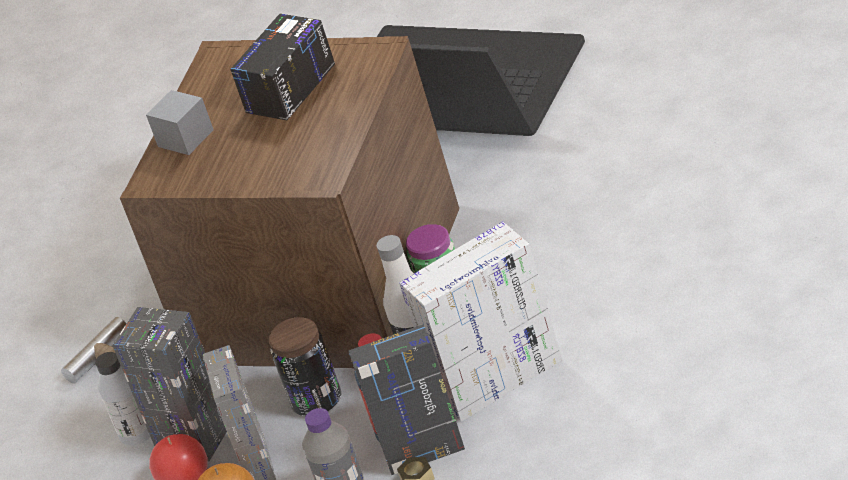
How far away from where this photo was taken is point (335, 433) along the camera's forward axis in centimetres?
348.7

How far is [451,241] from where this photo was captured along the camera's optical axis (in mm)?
3738

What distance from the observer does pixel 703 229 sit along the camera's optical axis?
3777mm

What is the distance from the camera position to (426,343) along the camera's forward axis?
3.45m

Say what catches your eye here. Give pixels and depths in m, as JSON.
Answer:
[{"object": "box", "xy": [169, 376], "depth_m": 3.570}]

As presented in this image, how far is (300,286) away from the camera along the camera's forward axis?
11.992 feet

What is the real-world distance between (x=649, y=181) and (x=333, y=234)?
1.718ft

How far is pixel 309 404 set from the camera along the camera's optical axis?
3658 millimetres

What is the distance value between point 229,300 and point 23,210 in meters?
0.58

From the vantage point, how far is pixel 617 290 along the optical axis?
3.73 meters

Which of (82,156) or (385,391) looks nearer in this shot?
(385,391)

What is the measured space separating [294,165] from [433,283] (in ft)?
0.81

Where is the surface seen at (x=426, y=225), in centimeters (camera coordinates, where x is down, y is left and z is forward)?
(-1.9, -0.3, 374.6)

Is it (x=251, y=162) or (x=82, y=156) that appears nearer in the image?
(x=251, y=162)

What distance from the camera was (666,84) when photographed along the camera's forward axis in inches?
158.87

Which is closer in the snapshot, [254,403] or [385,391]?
[385,391]

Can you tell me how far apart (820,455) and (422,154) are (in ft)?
2.35

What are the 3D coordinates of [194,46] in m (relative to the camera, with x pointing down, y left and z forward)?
(-0.298, 0.353, 4.393)
